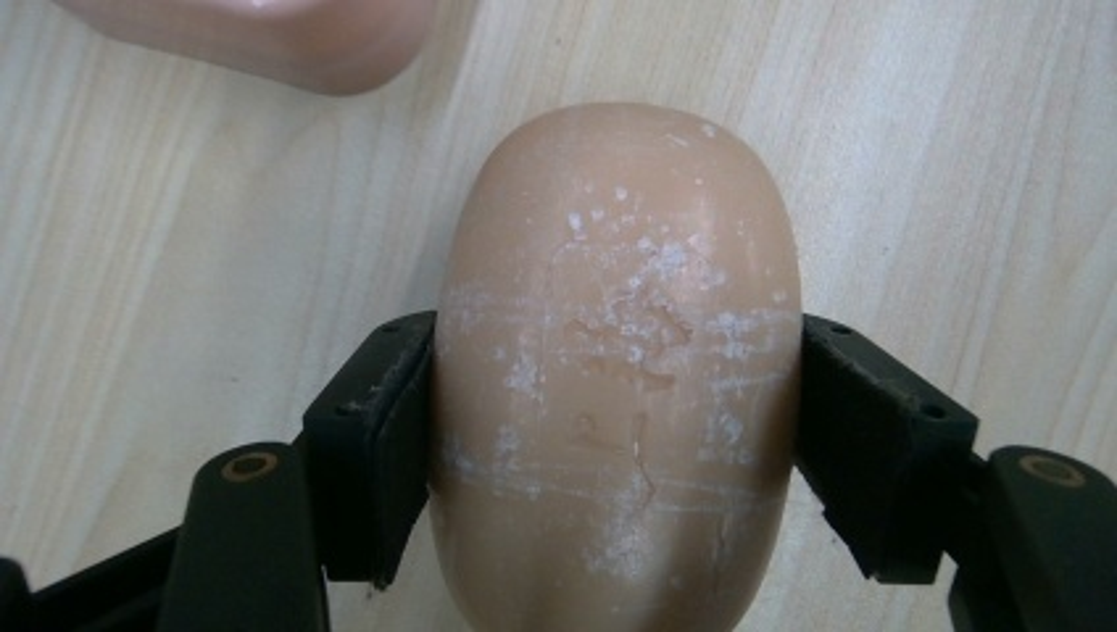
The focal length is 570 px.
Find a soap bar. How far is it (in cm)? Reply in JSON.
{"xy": [617, 330], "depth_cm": 7.2}
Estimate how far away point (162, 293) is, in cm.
12.9
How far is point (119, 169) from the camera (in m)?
0.128
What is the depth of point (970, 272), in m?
0.127
